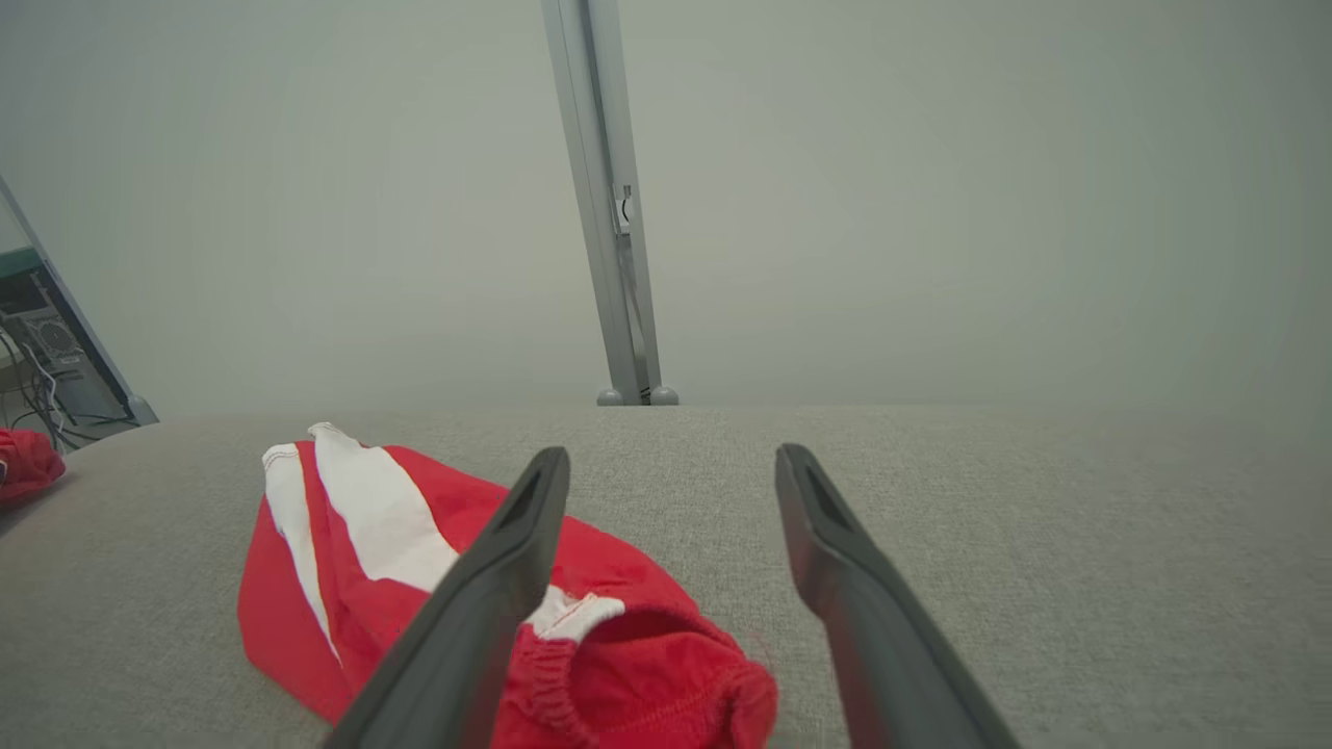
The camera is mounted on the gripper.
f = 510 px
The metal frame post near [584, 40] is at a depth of fifty-three centimetres.
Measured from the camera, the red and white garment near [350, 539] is twenty-three centimetres away.
